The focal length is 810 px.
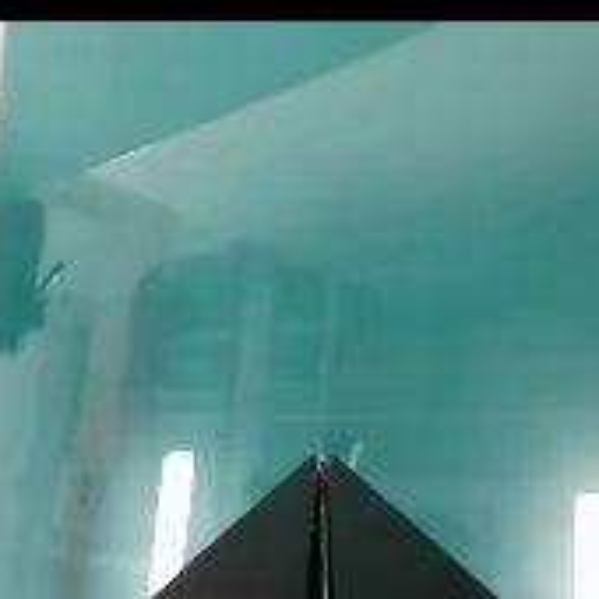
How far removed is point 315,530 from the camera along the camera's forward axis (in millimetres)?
131

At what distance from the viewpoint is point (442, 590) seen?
106mm

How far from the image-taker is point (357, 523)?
130 mm

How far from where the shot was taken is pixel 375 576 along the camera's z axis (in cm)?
11.1

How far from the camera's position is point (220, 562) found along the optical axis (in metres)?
0.115

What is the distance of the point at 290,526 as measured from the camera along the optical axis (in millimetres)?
129

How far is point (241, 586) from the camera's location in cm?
10.7

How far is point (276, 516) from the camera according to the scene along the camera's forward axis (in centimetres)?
13.3

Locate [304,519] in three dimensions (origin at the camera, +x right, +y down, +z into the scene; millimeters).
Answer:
(1, 37, 132)

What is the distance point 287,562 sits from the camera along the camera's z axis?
0.116 meters
